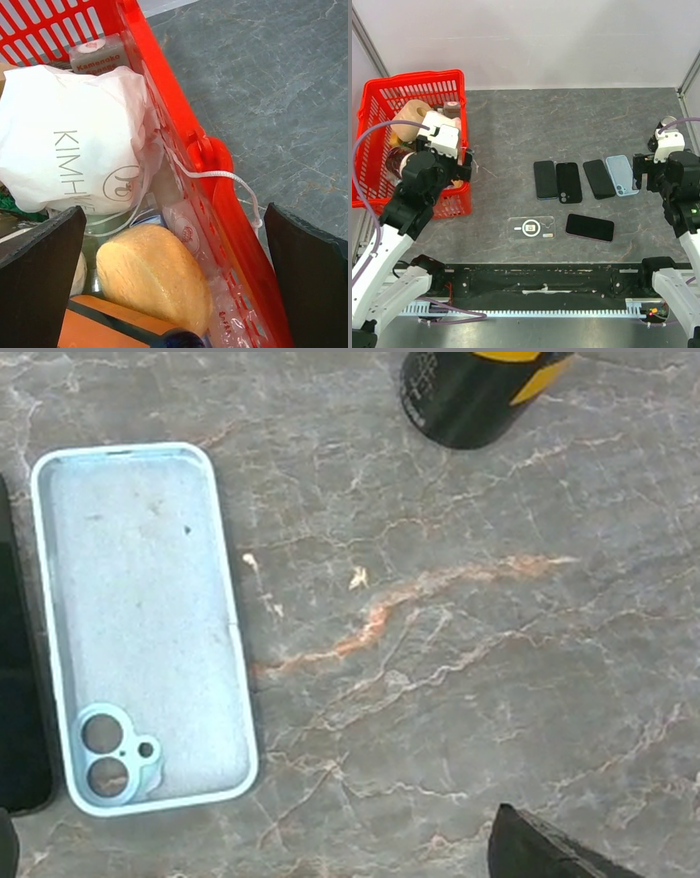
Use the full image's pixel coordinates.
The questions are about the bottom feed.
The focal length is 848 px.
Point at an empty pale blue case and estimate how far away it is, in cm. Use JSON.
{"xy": [142, 622], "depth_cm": 34.8}
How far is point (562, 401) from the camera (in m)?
0.396
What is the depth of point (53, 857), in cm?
33.2
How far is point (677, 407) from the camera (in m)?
0.404
